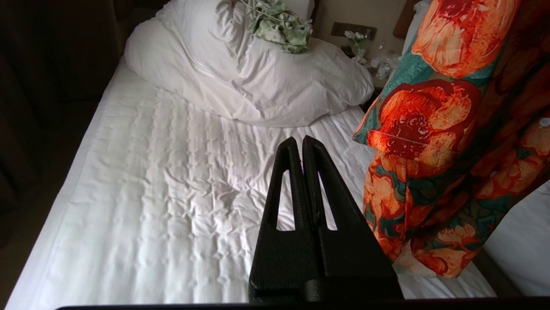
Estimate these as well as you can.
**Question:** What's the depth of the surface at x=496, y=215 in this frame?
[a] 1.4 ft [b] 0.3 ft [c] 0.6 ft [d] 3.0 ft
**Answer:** [a]

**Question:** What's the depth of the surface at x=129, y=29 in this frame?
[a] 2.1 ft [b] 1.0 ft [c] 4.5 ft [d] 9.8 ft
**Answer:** [c]

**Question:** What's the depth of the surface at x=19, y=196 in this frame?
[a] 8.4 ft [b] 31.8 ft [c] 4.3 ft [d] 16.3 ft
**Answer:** [c]

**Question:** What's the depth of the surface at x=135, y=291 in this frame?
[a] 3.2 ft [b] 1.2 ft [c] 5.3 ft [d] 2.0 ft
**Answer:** [d]

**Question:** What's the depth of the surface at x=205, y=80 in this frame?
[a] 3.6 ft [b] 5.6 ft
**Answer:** [a]

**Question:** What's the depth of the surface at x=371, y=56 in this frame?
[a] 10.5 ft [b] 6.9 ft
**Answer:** [b]

